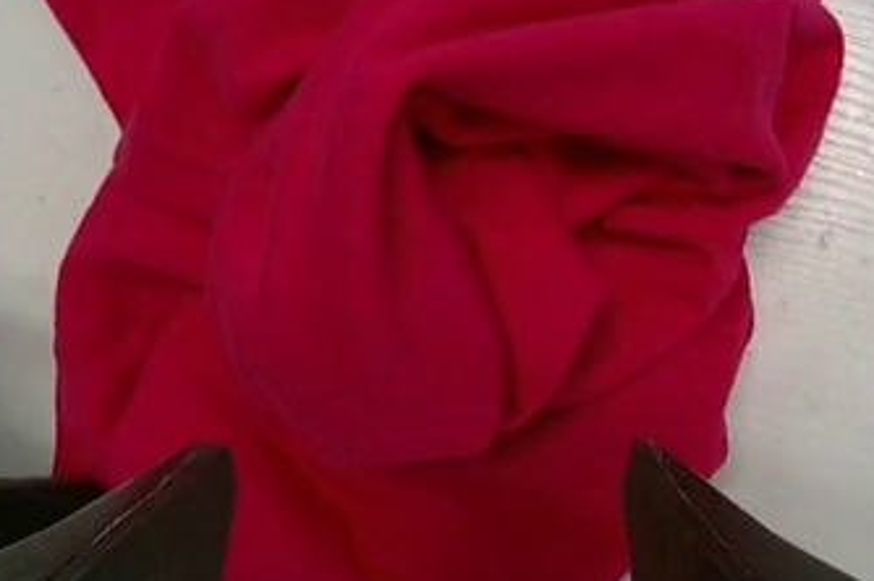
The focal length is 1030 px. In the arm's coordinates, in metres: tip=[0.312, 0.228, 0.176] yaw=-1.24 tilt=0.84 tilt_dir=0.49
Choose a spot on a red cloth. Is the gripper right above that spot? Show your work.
Red cloth: at (464, 92)
Going straight down, the gripper lands at: (494, 420)
Error right in the picture ≈ -0.004 m
Error up in the picture ≈ 0.064 m
Picture right, in the arm's axes = (cos(yaw), sin(yaw)) = (cos(-1.24), sin(-1.24)) = (0.325, -0.946)
Picture up, in the arm's axes = (-sin(yaw), cos(yaw)) = (0.946, 0.325)
Move = error right × picture right + error up × picture up = -0.004 × (0.325, -0.946) + 0.064 × (0.946, 0.325) = (0.059, 0.025) m
New position = tip + move = (0.312, 0.228) + (0.059, 0.025) = (0.371, 0.253) m
Distance to move = √(0.059² + 0.025²) = 0.064 m
Lined up (within 0.02 m)? 0.064 ≥ 0.02, so no
